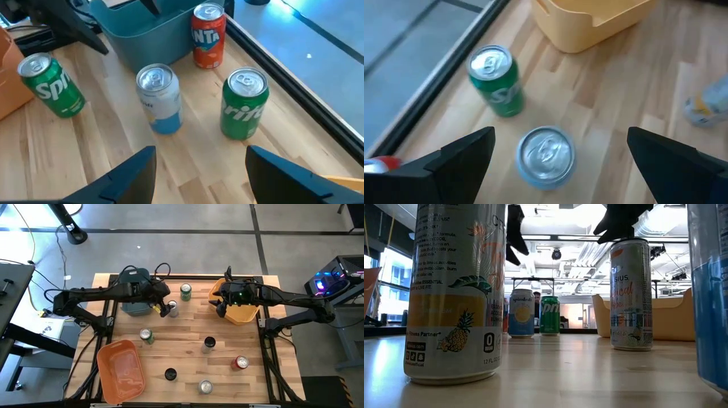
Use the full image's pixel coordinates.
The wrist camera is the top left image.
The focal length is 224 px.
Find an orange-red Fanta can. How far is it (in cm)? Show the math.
Location: (208, 36)
Edge pixels: (192, 35), (224, 35)
Apparent size = 224 − 192 = 32 px
True size ≈ 6.2 cm
Depth = focal length × true size ÷ apparent size = 224 × 6.2 ÷ 32 = 43.4 cm
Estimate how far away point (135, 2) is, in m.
0.54
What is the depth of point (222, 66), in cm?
49.7
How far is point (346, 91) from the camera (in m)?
1.46
